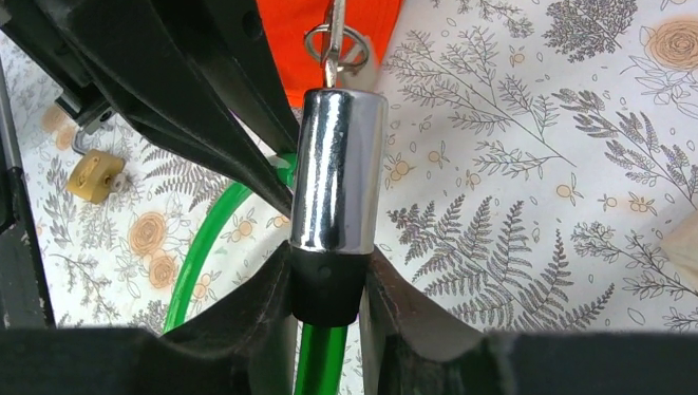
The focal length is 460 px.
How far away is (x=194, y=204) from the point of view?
387 millimetres

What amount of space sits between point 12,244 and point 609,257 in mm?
522

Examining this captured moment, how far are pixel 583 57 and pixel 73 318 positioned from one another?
45.8cm

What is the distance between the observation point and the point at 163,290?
0.368 metres

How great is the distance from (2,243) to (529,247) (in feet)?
1.613

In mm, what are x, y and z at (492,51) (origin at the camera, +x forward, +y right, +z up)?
(348, 108, 110)

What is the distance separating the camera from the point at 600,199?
0.290 metres

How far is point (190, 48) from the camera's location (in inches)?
6.05

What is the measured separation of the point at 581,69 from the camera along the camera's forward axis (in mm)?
322

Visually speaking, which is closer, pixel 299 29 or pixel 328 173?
pixel 328 173

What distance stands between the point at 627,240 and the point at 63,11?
29.9 cm

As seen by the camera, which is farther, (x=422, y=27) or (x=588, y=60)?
(x=422, y=27)

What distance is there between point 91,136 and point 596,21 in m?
0.465

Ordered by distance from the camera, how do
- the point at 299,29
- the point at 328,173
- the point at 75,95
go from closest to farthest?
the point at 328,173, the point at 75,95, the point at 299,29

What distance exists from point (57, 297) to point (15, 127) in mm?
239

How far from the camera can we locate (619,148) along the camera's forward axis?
29.7 centimetres

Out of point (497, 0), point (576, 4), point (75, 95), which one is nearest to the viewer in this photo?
point (75, 95)

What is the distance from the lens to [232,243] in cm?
36.3

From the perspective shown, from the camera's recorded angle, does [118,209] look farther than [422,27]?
Yes

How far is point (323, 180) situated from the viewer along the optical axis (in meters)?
0.113

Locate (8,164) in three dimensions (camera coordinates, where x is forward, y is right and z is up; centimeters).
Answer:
(48.7, -37.7, 3.7)

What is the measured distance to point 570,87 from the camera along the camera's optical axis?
0.320 metres

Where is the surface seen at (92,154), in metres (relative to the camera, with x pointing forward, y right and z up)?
(0.427, -0.247, 0.041)
